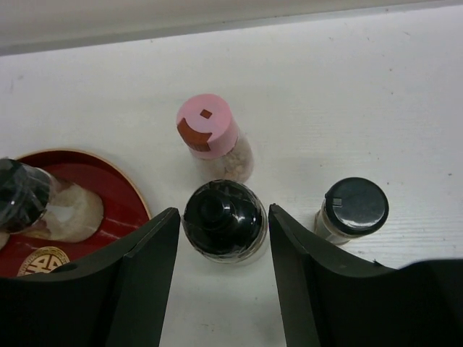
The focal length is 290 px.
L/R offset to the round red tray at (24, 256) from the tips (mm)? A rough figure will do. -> left by 242
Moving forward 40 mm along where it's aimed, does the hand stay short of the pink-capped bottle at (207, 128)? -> yes
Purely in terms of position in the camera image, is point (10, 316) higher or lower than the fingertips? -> lower
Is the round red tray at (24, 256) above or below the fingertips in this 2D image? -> below
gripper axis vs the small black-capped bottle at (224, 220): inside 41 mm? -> yes
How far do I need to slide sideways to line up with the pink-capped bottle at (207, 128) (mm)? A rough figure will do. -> left by 14
